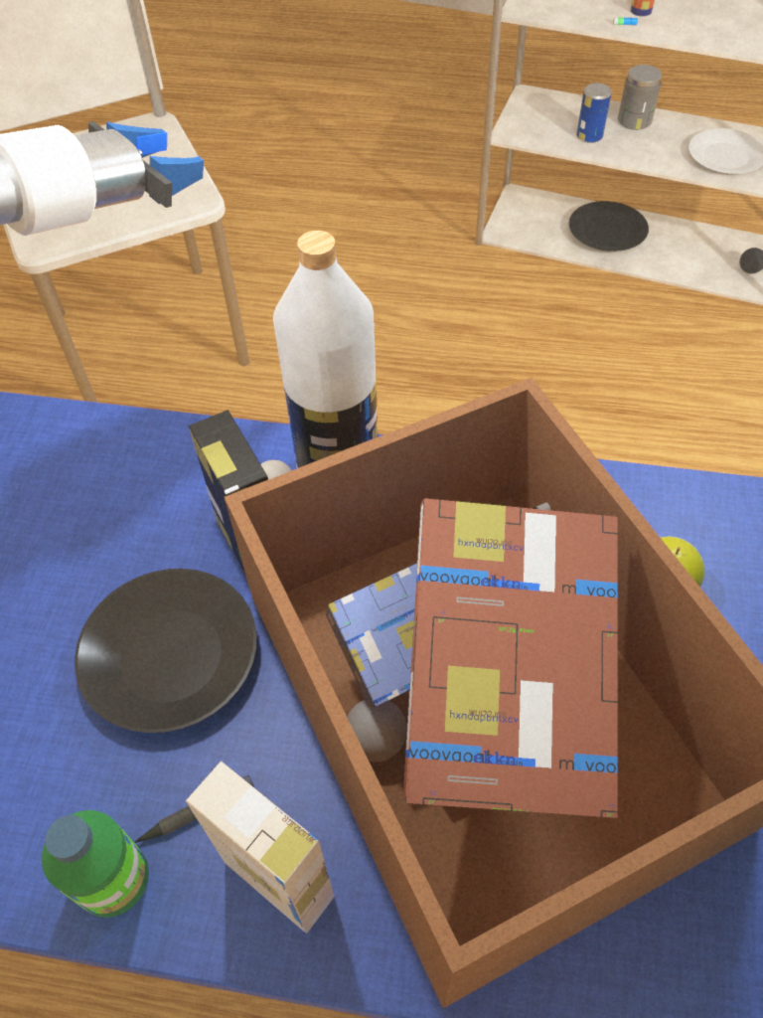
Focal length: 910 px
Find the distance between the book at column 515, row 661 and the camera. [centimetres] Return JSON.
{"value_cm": 68.6}
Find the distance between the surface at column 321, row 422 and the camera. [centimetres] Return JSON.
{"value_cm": 84.5}
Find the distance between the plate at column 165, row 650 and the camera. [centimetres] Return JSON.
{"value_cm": 86.4}
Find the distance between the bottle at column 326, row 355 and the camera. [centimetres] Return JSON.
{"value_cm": 77.3}
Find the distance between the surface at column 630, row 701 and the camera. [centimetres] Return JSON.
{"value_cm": 82.6}
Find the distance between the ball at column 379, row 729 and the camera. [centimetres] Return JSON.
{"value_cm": 76.1}
